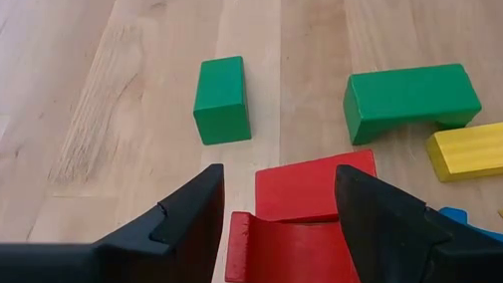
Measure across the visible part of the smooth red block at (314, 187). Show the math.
True size ≈ 3.0 cm
Opposite edges: (310, 161), (321, 220)
Size in pixels = √((321 - 310)² + (220 - 161)²) = 60 px
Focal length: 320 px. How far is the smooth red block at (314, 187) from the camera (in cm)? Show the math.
Depth = focal length · true size / size in pixels = 320 · 3.0 / 60 = 16.0 cm
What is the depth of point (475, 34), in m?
0.214
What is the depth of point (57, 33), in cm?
26.0
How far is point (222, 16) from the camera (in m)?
0.249
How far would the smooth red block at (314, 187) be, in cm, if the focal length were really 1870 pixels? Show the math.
Depth = focal length · true size / size in pixels = 1870 · 3.0 / 60 = 93.5 cm
